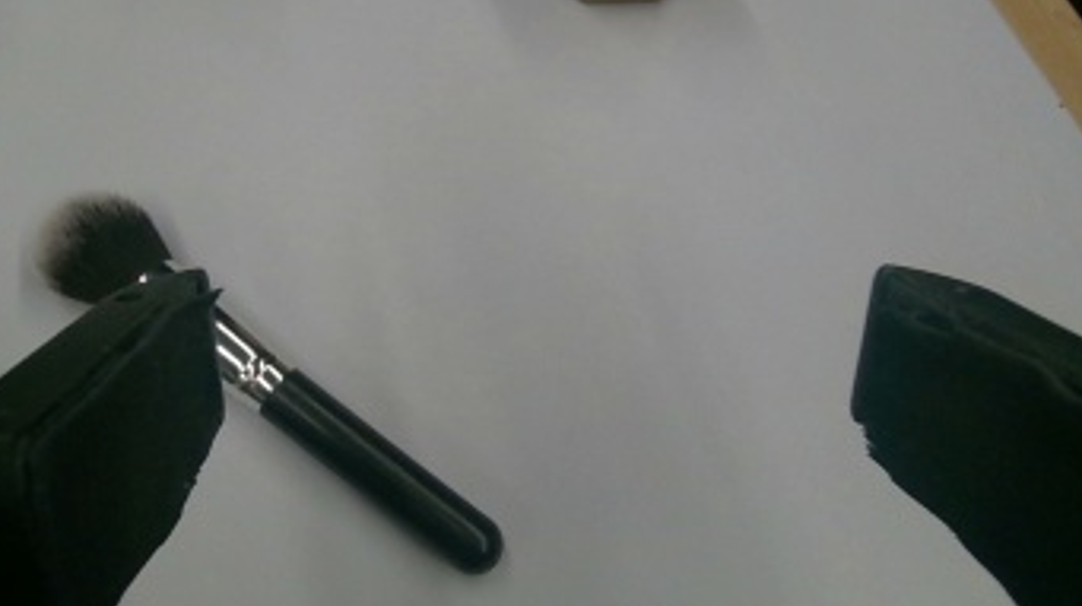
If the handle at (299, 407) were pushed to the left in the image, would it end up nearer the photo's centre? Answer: No.
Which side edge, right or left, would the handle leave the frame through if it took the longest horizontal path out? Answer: Right.
